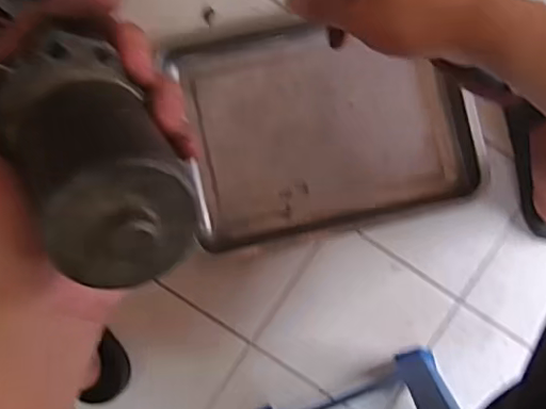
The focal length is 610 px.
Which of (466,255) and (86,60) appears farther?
(466,255)

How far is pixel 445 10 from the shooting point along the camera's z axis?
1.071 ft

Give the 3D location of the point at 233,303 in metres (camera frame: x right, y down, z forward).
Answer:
(-0.053, 0.130, 0.806)

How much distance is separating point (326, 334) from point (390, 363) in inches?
3.57

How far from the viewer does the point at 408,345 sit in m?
0.80

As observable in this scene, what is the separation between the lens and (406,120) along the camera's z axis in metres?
0.80

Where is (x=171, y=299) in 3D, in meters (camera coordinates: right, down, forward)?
(-0.132, 0.124, 0.798)

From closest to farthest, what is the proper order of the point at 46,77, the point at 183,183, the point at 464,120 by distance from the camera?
the point at 183,183 → the point at 46,77 → the point at 464,120

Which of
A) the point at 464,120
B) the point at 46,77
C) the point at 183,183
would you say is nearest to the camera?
the point at 183,183

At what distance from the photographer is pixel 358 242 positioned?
80.4cm

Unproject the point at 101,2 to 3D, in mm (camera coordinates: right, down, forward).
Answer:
(-66, -78, 236)

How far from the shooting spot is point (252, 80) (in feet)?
2.64

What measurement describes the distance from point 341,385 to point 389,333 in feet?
0.30

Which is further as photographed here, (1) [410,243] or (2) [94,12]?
(1) [410,243]

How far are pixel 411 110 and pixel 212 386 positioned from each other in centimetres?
44.3

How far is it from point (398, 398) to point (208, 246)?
318mm

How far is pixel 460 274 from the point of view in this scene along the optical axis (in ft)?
2.64

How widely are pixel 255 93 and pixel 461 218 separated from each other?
1.039ft

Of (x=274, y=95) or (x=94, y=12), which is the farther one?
(x=274, y=95)

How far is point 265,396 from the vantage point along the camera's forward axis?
0.80 m

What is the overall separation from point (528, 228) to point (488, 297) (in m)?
0.10

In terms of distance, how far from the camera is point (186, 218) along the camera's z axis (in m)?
0.20

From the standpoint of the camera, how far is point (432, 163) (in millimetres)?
791
